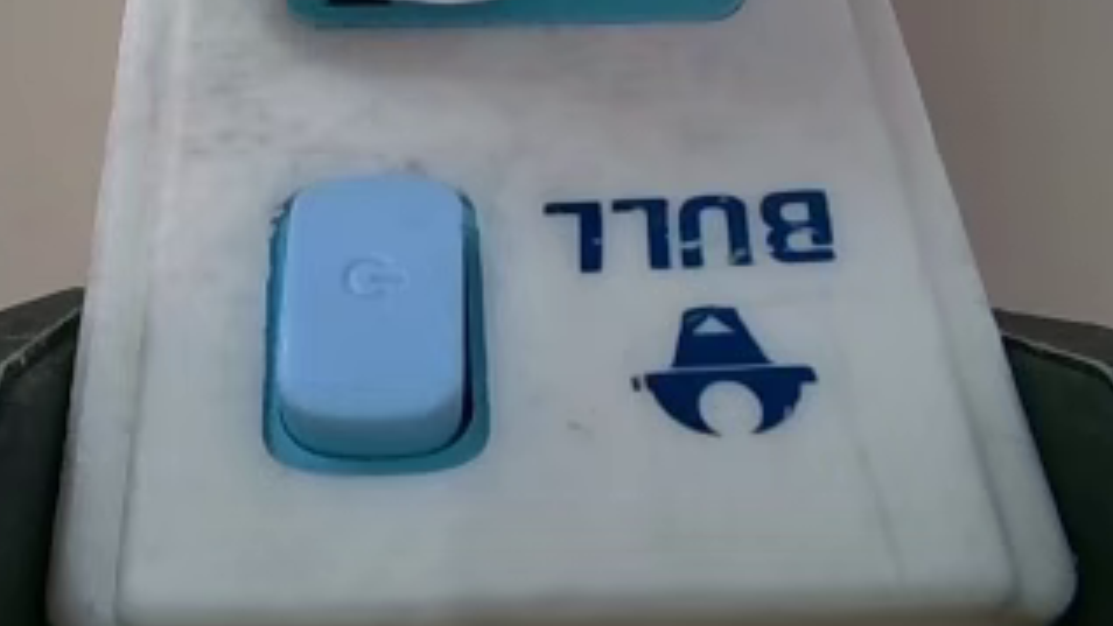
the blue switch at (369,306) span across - 1 centimeter
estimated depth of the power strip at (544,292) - 8 centimeters
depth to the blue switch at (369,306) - 8 centimeters
